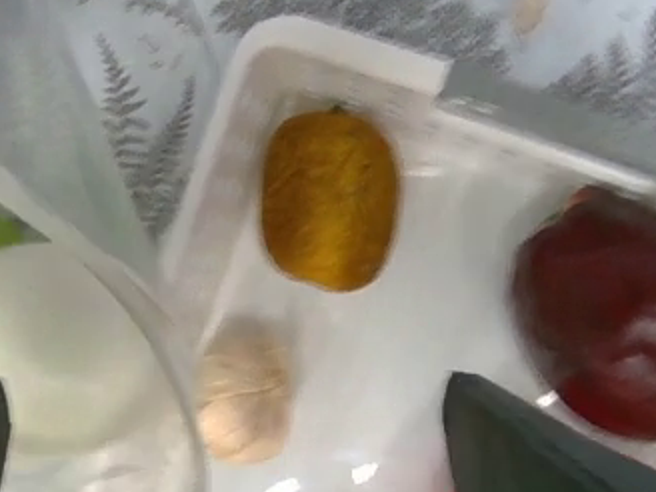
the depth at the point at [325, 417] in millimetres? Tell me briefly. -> Somewhere near 357 millimetres.
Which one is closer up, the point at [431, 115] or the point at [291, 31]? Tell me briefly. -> The nearer one is the point at [291, 31].
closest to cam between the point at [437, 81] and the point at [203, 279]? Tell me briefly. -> The point at [437, 81] is closer to the camera.
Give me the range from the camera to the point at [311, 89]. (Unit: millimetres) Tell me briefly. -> Its depth is about 319 millimetres.
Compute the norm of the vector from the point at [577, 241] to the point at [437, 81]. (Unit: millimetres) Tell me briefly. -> The distance is about 73 millimetres.
